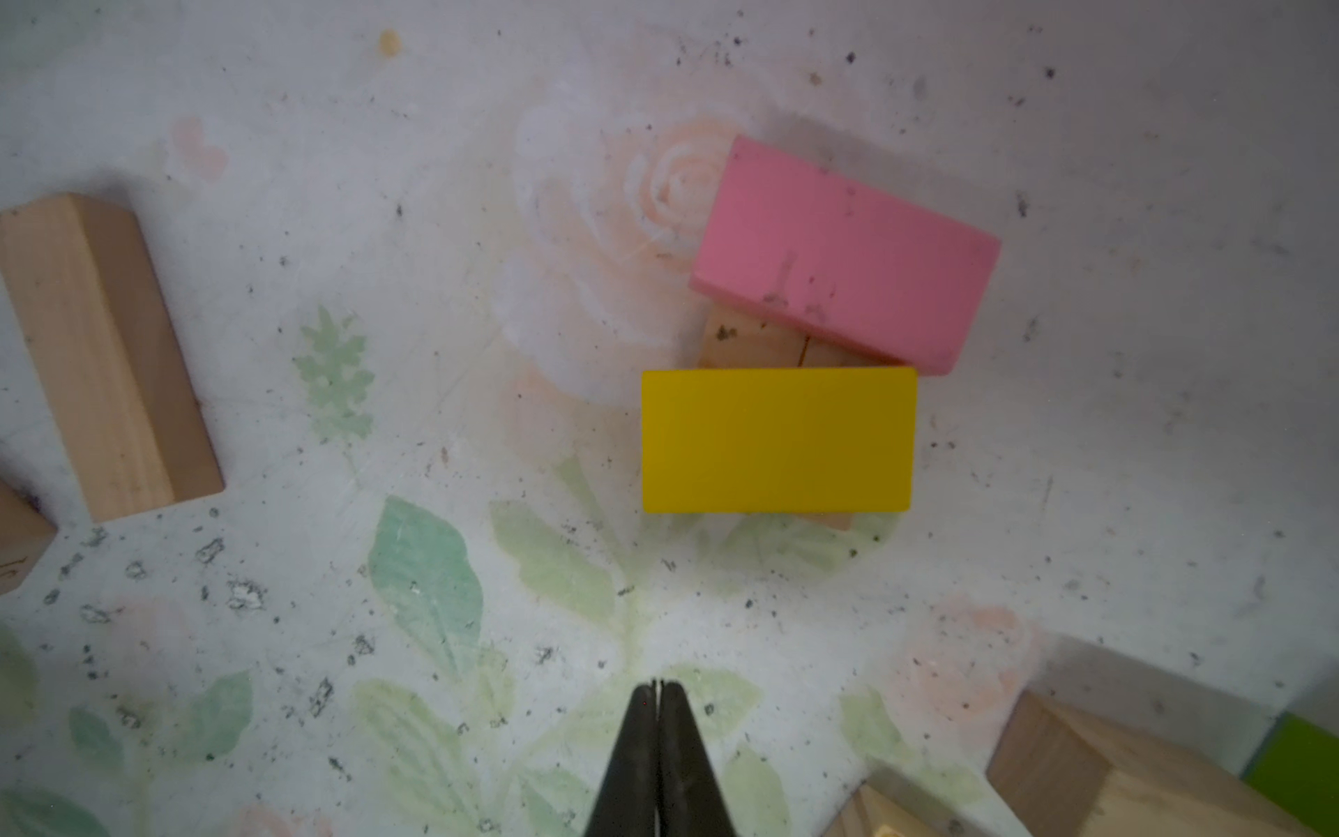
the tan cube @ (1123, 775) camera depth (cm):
11.2
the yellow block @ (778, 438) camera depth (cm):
10.3
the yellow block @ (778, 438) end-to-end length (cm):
6.0
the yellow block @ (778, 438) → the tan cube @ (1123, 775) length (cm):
11.4
